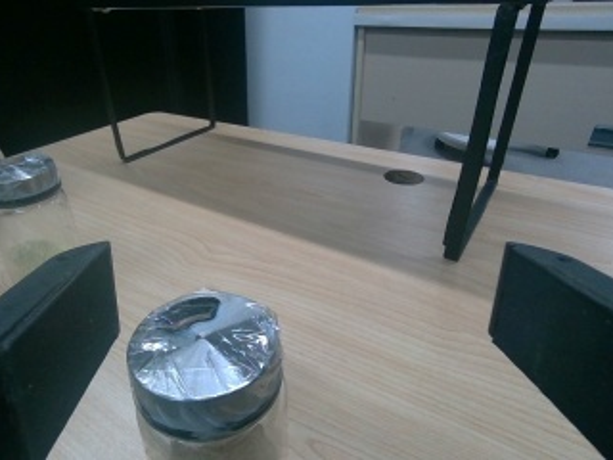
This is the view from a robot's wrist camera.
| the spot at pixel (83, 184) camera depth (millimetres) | 626 |
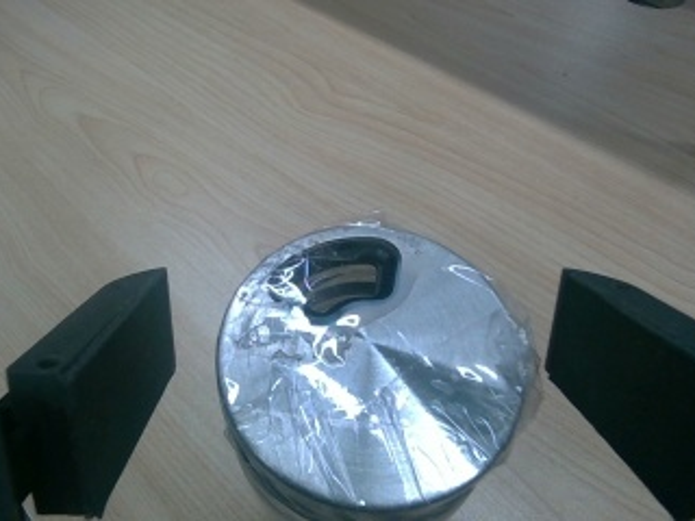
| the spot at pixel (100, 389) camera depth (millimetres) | 66 |
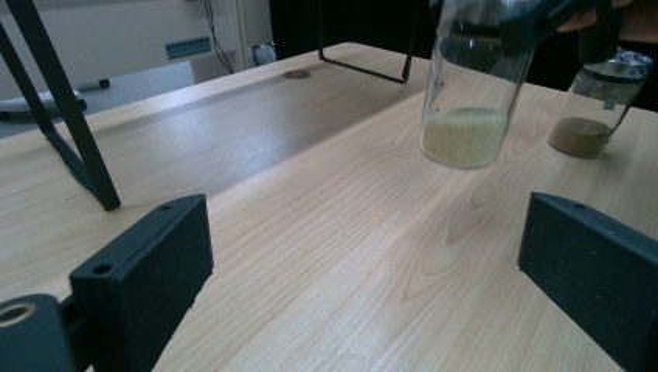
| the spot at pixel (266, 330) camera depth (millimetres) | 257 |
